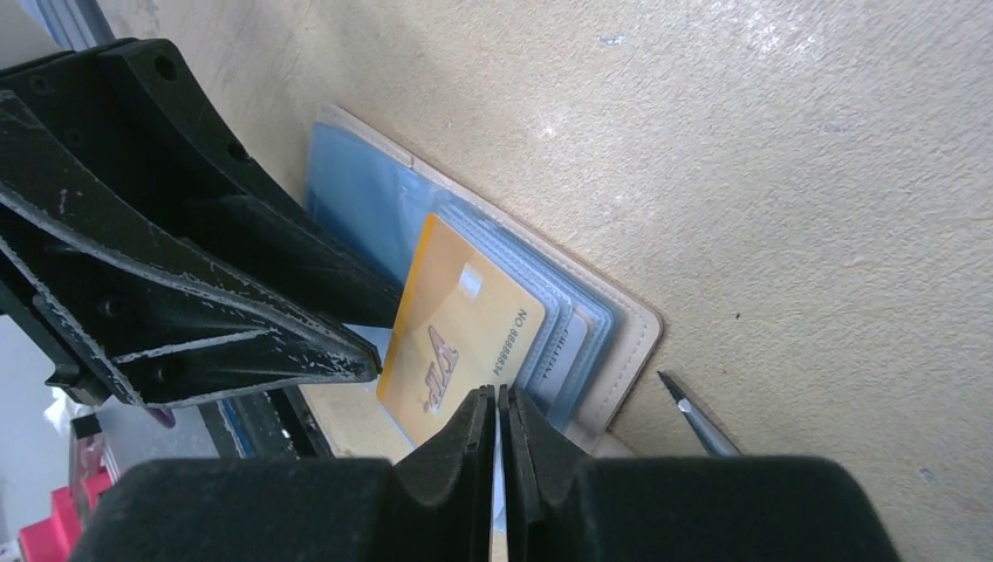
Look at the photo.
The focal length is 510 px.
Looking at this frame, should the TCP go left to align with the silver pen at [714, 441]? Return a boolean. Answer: False
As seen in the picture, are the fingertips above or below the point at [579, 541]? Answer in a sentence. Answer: In the picture, the fingertips are above the point at [579, 541].
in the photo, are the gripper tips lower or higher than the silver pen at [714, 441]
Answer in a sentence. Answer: In the photo, the gripper tips appear higher than the silver pen at [714, 441].
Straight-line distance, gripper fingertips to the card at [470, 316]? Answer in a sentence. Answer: That's about 2.2 cm.
